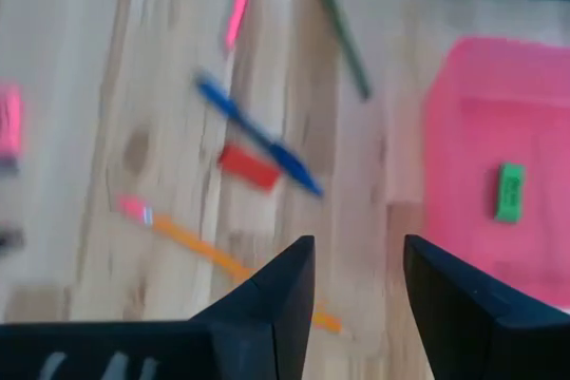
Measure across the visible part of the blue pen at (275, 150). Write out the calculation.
True span ≈ 14.1 cm
Opposite edges: (196, 76), (322, 194)
Span in the image = sqrt((322 - 196)^2 + (194 - 76)^2) = 173 px
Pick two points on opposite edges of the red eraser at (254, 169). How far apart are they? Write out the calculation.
True span ≈ 4.8 cm
Opposite edges: (221, 153), (275, 180)
Span in the image = sqrt((275 - 221)^2 + (180 - 153)^2) = 60 px
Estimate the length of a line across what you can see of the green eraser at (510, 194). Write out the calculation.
True span ≈ 5.0 cm
Opposite edges: (508, 222), (513, 164)
Span in the image = sqrt((513 - 508)^2 + (222 - 164)^2) = 58 px
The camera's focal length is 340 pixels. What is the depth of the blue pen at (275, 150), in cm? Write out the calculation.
Distance from the camera = focal length * true span / span in the image = 340 * 14.1 / 173 = 27.7 cm
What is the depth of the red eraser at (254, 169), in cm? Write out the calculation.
Distance from the camera = focal length * true span / span in the image = 340 * 4.8 / 60 = 27.2 cm
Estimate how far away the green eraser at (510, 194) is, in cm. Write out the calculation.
Distance from the camera = focal length * true span / span in the image = 340 * 5.0 / 58 = 29.3 cm
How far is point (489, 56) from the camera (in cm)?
26.0
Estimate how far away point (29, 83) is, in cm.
26.0
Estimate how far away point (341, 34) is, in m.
0.30
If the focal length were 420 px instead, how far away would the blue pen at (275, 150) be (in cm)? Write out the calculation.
Distance from the camera = focal length * true span / span in the image = 420 * 14.1 / 173 = 34.2 cm
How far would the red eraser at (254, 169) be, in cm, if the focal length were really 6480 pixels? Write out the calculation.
Distance from the camera = focal length * true span / span in the image = 6480 * 4.8 / 60 = 518.4 cm
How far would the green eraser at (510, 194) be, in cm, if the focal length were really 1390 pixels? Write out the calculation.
Distance from the camera = focal length * true span / span in the image = 1390 * 5.0 / 58 = 119.8 cm
